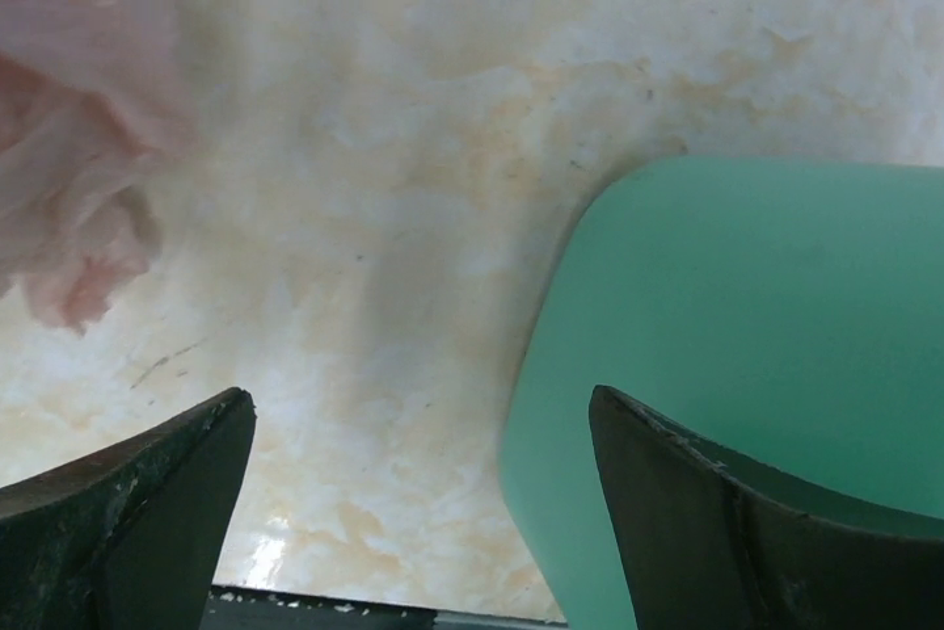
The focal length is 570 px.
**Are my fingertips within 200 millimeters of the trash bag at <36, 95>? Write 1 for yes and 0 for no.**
1

